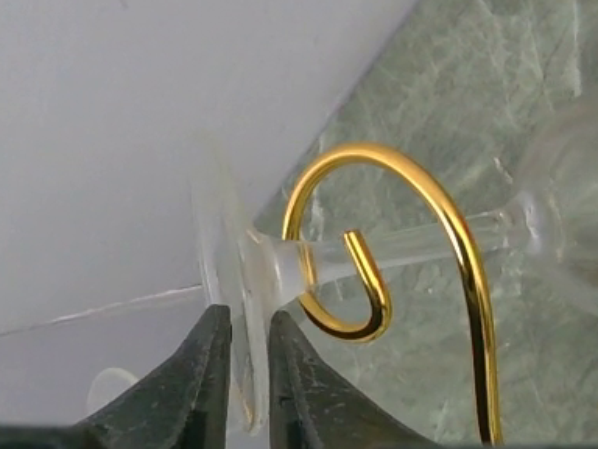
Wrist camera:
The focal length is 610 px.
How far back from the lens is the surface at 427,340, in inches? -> 17.6 inches.
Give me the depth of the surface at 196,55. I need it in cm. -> 36.5 centimetres.
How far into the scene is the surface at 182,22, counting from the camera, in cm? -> 33.9 centimetres.
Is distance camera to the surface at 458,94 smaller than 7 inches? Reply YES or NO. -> NO.
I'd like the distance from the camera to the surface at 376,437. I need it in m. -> 0.075 metres.
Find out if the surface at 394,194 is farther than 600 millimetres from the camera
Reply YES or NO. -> NO.
